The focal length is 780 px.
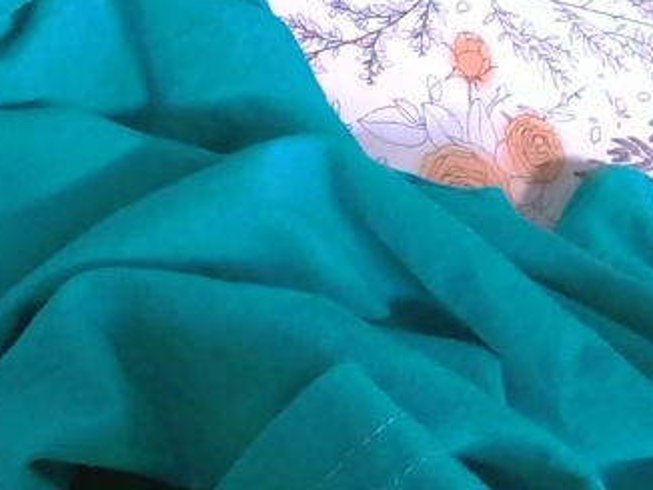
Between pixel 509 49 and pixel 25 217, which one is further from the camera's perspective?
pixel 509 49

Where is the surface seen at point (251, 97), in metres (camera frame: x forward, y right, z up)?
(0.189, -0.018, 0.036)

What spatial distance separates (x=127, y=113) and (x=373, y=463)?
0.409 feet

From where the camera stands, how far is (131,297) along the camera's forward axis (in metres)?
0.130

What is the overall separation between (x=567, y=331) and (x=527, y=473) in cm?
2.9

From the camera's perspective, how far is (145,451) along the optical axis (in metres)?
0.124

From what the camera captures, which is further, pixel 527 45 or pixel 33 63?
pixel 527 45

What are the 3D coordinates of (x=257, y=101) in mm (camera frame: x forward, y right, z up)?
(189, -17, 35)

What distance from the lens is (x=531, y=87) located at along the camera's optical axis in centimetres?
28.8

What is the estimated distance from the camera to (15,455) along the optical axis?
4.62 inches

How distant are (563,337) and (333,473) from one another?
53 millimetres

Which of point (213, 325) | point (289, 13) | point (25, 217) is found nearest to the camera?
point (213, 325)

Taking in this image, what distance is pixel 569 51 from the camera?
306mm

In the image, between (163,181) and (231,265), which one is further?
(163,181)

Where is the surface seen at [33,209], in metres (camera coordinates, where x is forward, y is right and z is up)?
(0.163, -0.061, 0.007)

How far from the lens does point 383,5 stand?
0.871 ft

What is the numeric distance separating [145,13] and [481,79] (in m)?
0.131

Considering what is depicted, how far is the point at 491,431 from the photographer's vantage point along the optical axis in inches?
4.42

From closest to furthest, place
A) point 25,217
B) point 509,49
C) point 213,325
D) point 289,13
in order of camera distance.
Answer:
point 213,325 < point 25,217 < point 289,13 < point 509,49

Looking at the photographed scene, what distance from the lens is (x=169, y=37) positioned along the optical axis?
0.192 meters

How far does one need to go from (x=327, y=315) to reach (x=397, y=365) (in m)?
0.014

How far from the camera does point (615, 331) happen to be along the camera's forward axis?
16.3 cm
